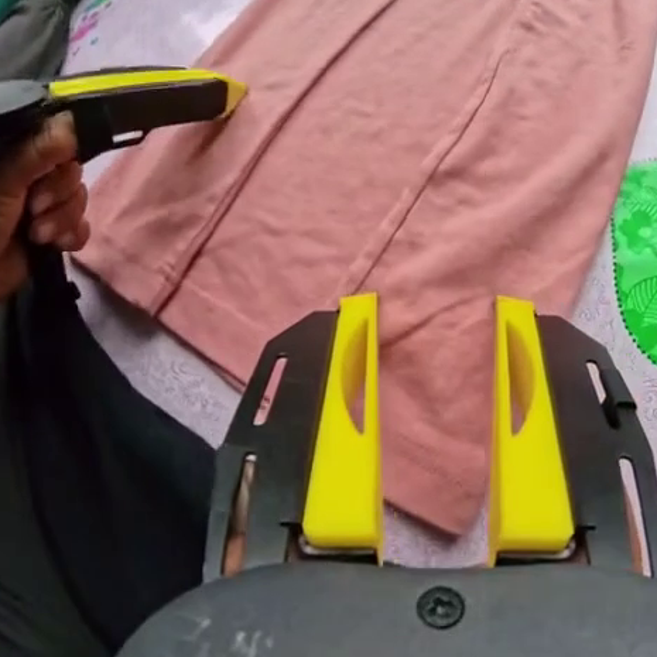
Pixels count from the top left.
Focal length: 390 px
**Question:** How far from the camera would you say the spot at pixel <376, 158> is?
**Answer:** 225 mm

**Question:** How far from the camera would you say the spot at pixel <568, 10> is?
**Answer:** 202 mm

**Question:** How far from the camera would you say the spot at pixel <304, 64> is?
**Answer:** 260 mm

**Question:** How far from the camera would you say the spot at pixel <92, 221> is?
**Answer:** 290 mm

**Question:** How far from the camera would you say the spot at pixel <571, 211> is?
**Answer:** 177 mm

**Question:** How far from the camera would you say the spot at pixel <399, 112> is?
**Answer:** 228 mm

